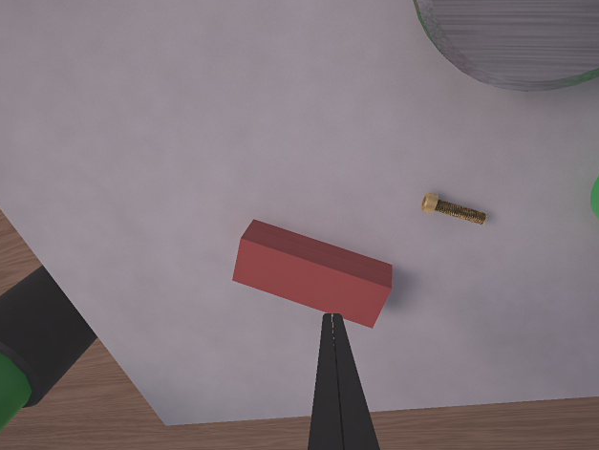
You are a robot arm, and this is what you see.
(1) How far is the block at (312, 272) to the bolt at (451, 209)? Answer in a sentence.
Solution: The estimated distance from the bolt at (451, 209) to the block at (312, 272) is 7.4 centimetres.
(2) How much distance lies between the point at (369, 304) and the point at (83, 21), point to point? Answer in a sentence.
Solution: The straight-line distance between the point at (369, 304) and the point at (83, 21) is 19.6 centimetres.
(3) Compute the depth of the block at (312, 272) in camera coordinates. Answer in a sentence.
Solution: The distance between the camera and the block at (312, 272) comes out to 20.1 centimetres.
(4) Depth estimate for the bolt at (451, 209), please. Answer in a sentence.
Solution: The z-distance from the camera to the bolt at (451, 209) is 18.4 centimetres.
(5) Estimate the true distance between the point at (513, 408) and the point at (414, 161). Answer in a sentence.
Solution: In the real scene, the point at (513, 408) and the point at (414, 161) are separated by 121.9 centimetres, point to point.
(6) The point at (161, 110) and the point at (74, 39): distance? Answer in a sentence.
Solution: The point at (161, 110) and the point at (74, 39) are 5.2 centimetres apart.
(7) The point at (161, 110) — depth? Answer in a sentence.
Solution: The distance between the camera and the point at (161, 110) comes out to 19.9 centimetres.
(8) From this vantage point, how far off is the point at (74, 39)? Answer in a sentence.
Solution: From where the picture was taken, the point at (74, 39) is about 19.1 centimetres away.
